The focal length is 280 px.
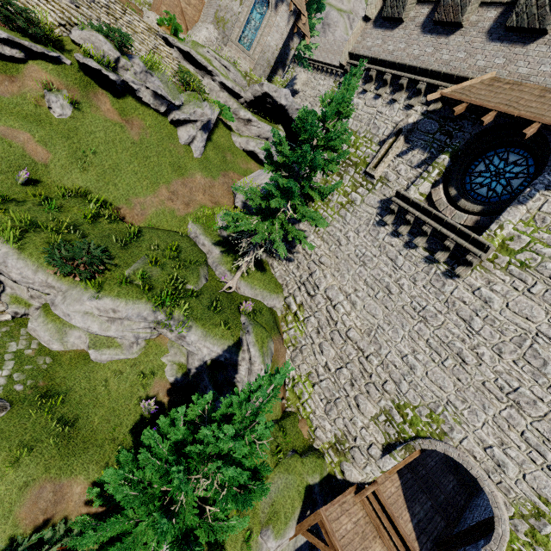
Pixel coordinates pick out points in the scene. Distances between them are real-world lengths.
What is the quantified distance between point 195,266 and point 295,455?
937 cm

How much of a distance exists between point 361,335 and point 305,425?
4.89m

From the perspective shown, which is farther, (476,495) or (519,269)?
(476,495)

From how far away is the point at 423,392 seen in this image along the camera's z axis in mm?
10188

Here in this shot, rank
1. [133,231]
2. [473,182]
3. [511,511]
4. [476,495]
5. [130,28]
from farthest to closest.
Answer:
1. [130,28]
2. [476,495]
3. [133,231]
4. [473,182]
5. [511,511]

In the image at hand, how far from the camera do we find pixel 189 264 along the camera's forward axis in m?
13.2

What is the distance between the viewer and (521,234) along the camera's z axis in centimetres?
878

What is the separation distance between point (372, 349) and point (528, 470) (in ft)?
18.2

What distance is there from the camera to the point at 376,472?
1076cm

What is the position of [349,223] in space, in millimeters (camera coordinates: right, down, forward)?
(3649, -2552, 13500)

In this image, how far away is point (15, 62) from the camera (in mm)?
12289

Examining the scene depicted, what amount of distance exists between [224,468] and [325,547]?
745cm

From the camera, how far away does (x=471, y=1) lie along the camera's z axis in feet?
32.8

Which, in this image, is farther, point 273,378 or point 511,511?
point 511,511

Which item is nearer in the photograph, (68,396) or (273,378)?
(273,378)

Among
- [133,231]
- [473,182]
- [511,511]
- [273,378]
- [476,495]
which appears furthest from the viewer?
[476,495]

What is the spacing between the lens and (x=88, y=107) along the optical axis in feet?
46.3

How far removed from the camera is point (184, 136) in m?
17.7

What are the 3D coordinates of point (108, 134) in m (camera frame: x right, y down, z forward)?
(-8.84, -7.47, 14.62)

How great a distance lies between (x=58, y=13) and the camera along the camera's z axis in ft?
46.8

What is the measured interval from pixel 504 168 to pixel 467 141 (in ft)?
5.31

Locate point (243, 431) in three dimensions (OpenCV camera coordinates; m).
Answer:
(-0.65, 3.15, 5.56)

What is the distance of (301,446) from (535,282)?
10.5 meters
